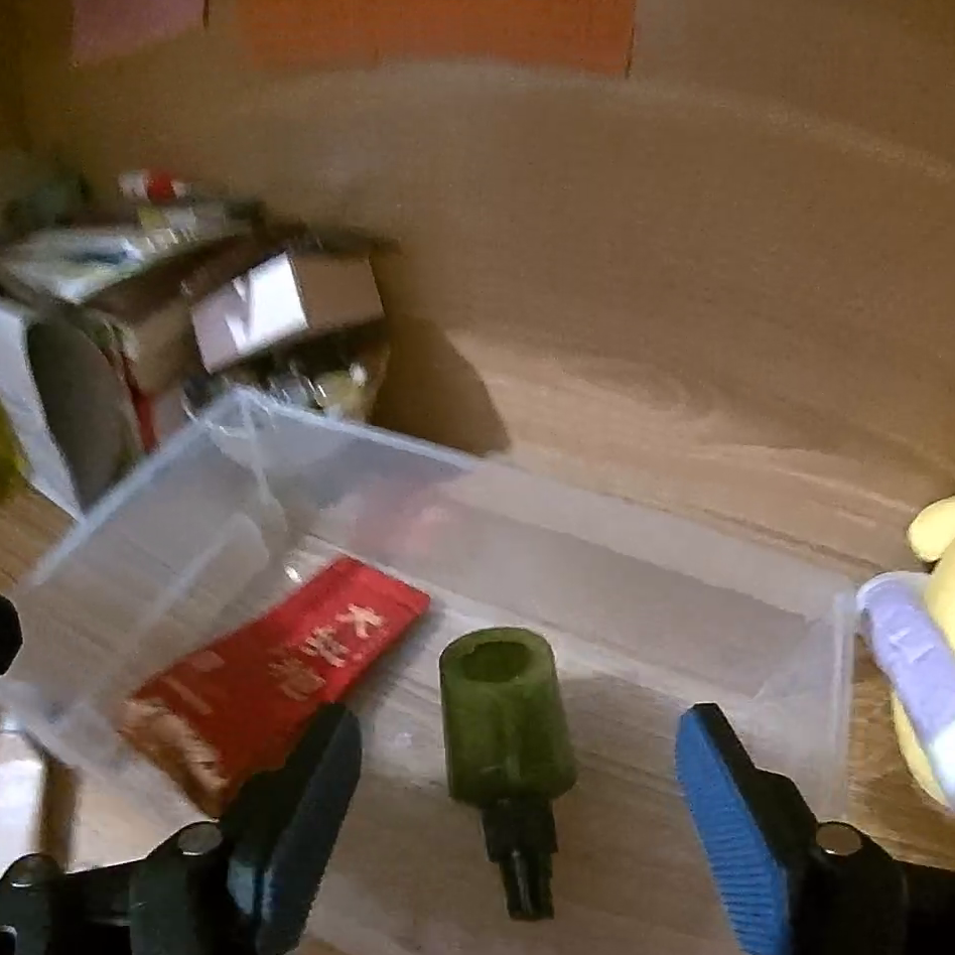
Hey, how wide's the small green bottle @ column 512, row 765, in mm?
40
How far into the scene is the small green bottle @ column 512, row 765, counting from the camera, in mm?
185
